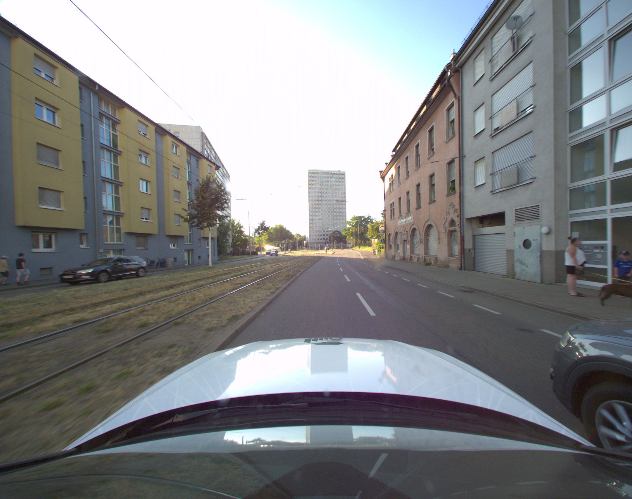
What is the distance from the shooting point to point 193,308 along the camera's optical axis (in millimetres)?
5842

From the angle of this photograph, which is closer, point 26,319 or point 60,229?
point 26,319

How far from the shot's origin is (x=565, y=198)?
856cm

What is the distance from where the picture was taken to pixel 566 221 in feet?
28.1

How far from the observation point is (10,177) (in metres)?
14.0

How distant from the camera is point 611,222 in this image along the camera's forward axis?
8.29 meters

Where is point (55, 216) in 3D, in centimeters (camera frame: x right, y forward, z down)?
(-1767, 1580, -205)

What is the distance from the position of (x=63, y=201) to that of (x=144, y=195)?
23.5ft

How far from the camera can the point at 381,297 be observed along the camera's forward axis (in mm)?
7745

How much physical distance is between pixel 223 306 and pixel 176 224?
27046 millimetres

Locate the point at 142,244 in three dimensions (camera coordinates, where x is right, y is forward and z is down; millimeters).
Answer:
(-18012, 23895, -404)

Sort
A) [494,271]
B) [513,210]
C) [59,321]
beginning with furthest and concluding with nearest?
[494,271], [513,210], [59,321]

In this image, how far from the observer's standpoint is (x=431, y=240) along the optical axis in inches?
762

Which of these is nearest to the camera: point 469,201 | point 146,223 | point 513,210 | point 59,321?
point 59,321

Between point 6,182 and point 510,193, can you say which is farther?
point 6,182

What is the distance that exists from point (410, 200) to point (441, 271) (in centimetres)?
1139

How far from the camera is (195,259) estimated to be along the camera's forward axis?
1282 inches

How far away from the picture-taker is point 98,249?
19.3 meters

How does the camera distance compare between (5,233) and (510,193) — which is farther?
(5,233)

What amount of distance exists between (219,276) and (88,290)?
5.14 metres

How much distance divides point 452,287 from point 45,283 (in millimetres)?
22848

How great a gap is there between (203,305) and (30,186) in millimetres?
17891

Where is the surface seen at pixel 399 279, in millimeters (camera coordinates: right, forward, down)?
(4152, 12411, 1602)
